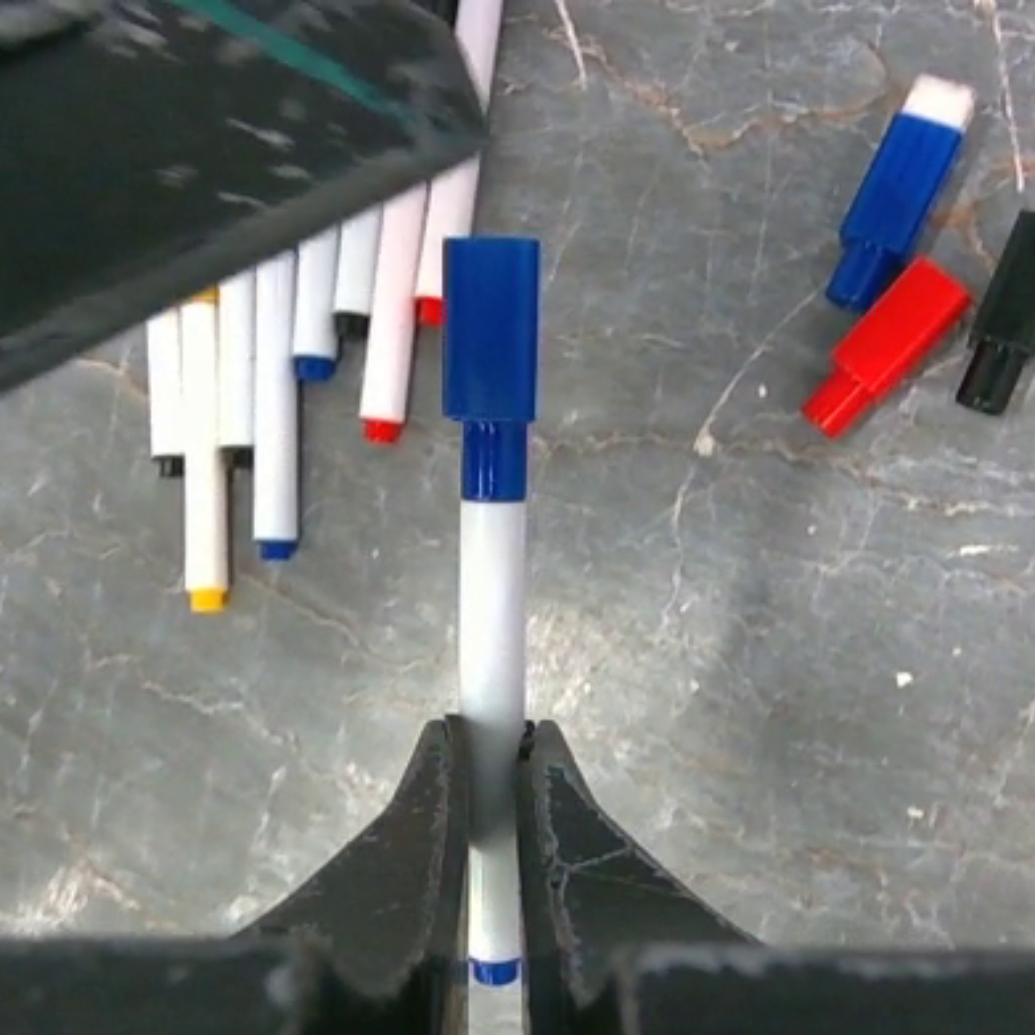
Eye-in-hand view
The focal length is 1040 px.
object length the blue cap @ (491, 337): 2.2 centimetres
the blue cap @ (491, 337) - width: 1.2 centimetres
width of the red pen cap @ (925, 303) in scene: 1.2 centimetres
